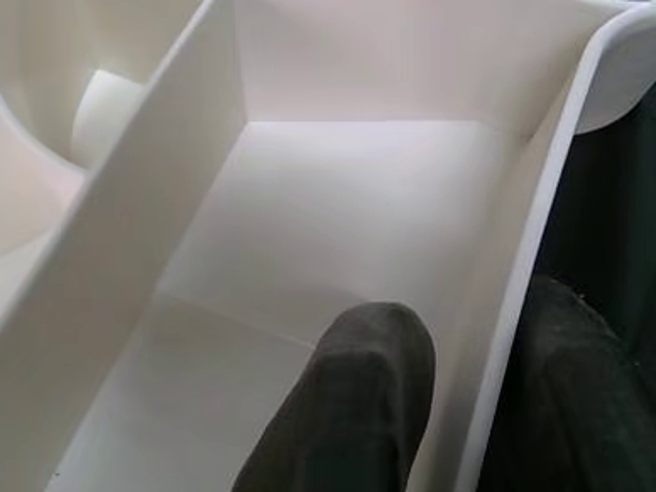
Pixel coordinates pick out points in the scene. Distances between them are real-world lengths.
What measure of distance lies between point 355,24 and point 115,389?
7.9 cm

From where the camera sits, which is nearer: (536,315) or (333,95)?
(536,315)

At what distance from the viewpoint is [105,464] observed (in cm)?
11.9

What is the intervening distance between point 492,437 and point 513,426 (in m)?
0.012

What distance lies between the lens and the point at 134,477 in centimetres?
11.8

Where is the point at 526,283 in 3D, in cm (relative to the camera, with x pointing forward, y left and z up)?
(8.1, -2.4, -0.4)

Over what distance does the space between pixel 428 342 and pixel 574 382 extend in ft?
0.066

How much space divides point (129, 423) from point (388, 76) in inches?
3.21

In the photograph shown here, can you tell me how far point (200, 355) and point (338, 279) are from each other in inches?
1.16

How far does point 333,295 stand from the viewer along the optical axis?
5.21 inches

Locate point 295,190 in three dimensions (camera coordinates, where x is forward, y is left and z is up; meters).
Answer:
(0.144, 0.007, 0.011)

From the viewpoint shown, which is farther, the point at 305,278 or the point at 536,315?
the point at 305,278

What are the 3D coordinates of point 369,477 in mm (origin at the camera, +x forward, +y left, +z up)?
(59, -4, -20)

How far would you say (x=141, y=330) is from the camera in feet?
0.430

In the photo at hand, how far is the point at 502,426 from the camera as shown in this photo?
0.077 m

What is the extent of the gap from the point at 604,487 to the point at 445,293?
72mm

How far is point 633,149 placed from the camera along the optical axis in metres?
0.165

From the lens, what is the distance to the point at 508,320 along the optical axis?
0.077 m

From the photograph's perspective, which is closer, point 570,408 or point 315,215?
point 570,408

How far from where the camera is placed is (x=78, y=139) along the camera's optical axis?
0.491ft

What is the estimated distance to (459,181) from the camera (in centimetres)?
14.0
